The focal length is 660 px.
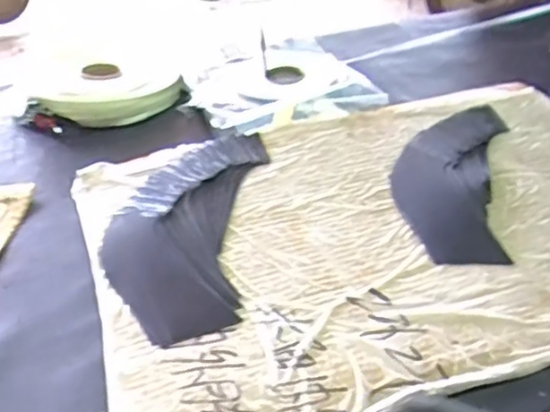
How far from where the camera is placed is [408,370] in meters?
0.416

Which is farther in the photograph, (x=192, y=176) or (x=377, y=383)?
(x=192, y=176)

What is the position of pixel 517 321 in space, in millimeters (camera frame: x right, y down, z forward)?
(165, 79, 448)

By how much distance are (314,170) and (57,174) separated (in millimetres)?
258

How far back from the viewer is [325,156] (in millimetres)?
616

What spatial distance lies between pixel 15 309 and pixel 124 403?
5.35 inches

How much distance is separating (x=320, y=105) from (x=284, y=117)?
0.167ft

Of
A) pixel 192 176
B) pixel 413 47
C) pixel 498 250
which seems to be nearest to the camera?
pixel 498 250

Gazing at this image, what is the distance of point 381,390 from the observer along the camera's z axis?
40.3cm

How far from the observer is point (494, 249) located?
0.514 m

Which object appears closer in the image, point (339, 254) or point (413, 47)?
point (339, 254)

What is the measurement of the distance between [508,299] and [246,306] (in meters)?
0.187

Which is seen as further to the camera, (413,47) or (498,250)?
(413,47)

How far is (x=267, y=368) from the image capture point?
0.419m

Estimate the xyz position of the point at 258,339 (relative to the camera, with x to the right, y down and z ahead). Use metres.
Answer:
(-0.011, 0.090, 0.440)

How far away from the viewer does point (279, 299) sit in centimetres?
47.0

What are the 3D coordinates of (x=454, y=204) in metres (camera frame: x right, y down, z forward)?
(0.151, -0.001, 0.553)

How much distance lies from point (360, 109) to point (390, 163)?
10.3 cm

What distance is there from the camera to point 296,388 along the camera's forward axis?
0.405 metres

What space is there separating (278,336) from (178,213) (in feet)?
0.485

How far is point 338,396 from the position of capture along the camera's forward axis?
403mm

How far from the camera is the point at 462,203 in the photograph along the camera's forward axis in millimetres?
551

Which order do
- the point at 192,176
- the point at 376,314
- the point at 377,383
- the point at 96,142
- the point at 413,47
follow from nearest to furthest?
the point at 377,383 < the point at 376,314 < the point at 192,176 < the point at 96,142 < the point at 413,47
